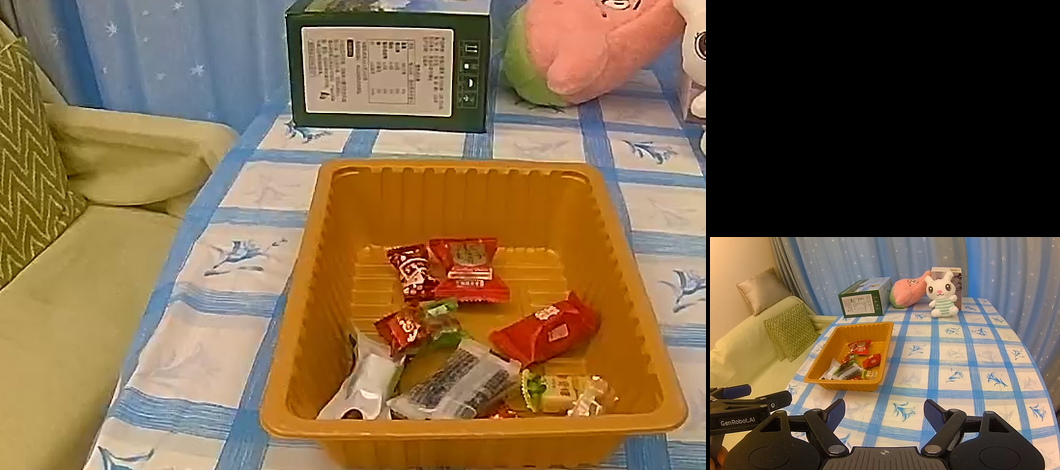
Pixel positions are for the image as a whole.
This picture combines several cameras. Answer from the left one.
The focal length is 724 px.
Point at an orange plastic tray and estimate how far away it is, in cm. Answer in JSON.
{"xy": [463, 178], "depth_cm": 54.8}
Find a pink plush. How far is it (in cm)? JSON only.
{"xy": [592, 33], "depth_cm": 72.3}
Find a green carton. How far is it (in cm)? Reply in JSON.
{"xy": [390, 47], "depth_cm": 68.0}
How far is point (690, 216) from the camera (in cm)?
61.8
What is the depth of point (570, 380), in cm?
44.4
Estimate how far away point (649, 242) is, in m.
0.583
